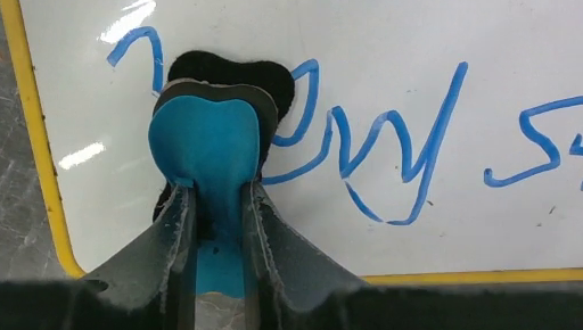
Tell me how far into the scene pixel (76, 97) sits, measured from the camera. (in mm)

It's about 149 mm away.

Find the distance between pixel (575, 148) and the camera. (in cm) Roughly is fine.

I'd say 18 cm.

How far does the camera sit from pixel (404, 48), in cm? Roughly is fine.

I'd say 15 cm.

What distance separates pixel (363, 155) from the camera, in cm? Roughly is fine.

I'd say 17 cm.

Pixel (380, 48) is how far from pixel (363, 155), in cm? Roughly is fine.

4 cm or so.

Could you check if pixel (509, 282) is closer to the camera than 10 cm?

no

